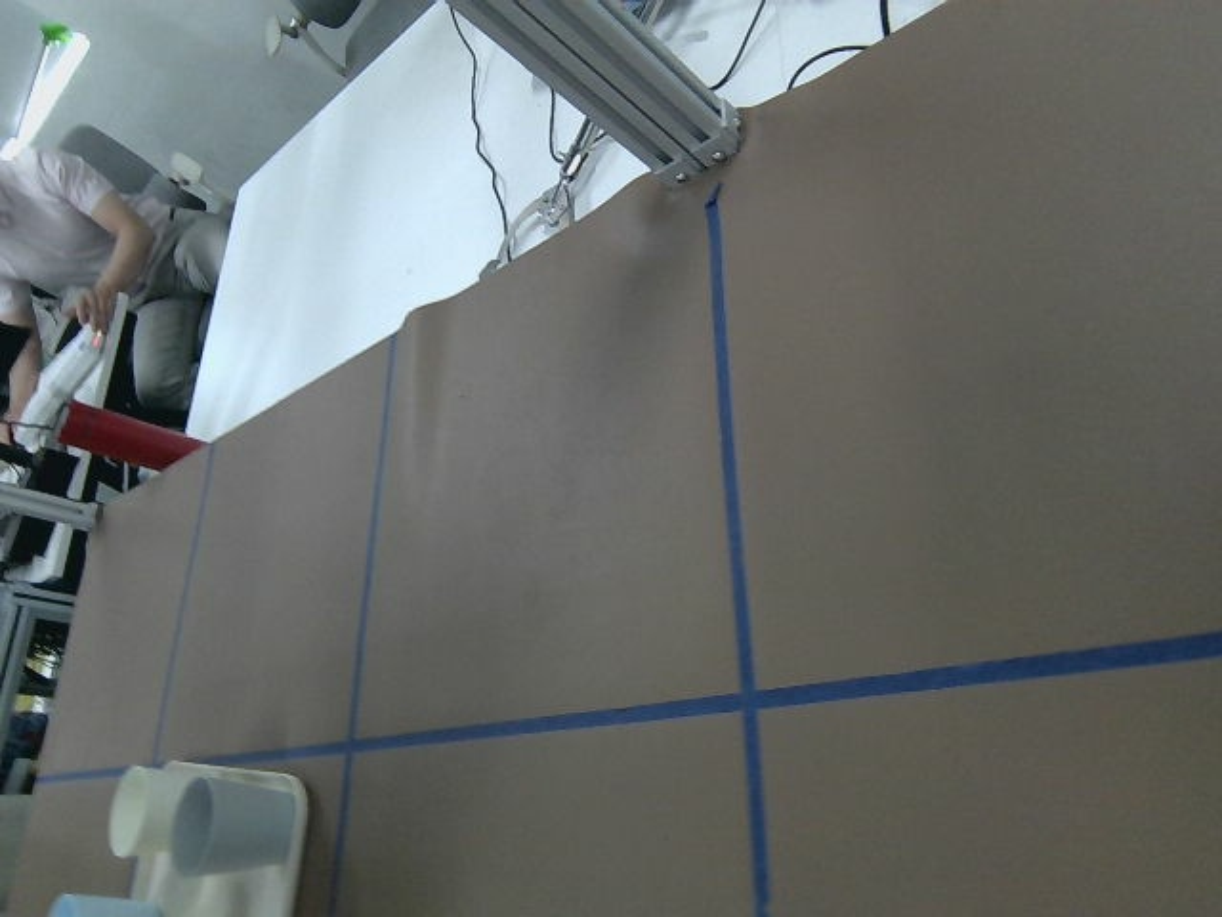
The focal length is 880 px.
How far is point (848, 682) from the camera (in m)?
0.45
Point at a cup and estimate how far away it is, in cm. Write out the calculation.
Pixel: (231, 826)
Edge pixels: (175, 822), (290, 840)
Size in the image = √((290 − 175)² + (840 − 822)²) = 116 px
Actual size ≈ 9.7 cm
Distance = focal length × actual size ÷ size in the image = 880 × 9.7 ÷ 116 = 73.6 cm
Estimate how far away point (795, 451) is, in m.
0.52
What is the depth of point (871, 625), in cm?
45.1
